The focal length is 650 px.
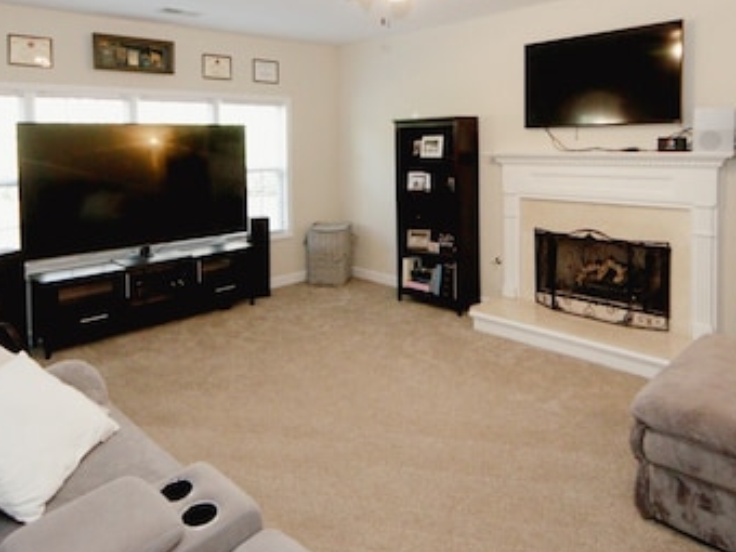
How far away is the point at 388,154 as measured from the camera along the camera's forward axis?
6.63 m

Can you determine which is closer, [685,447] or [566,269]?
[685,447]

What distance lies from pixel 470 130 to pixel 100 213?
3121mm

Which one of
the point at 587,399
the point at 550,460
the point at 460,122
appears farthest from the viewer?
the point at 460,122

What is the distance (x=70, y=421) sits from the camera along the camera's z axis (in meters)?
2.20

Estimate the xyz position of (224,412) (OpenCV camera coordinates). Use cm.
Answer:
(-82, 78, 376)

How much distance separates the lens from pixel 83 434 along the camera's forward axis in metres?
2.21

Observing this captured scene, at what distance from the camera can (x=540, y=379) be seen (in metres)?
4.13

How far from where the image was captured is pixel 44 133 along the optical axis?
15.6 ft

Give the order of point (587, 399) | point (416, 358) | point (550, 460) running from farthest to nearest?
1. point (416, 358)
2. point (587, 399)
3. point (550, 460)

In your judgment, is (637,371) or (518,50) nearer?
(637,371)

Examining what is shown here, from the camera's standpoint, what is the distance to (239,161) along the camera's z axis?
5960 mm

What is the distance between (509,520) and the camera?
2658 millimetres

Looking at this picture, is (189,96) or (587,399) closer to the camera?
(587,399)

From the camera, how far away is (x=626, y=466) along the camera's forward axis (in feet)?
9.98

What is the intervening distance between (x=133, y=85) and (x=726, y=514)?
5269mm

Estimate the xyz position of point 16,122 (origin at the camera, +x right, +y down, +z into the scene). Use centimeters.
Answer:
(-265, -116, 496)

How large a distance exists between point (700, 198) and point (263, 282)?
12.6 ft

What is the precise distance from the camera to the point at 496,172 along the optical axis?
564 centimetres

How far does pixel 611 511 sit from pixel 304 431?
1.59 meters

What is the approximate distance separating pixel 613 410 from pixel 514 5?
10.6 ft

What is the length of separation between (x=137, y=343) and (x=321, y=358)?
1491 mm

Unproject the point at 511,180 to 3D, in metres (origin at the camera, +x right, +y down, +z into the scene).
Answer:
(1.22, -0.80, 5.40)
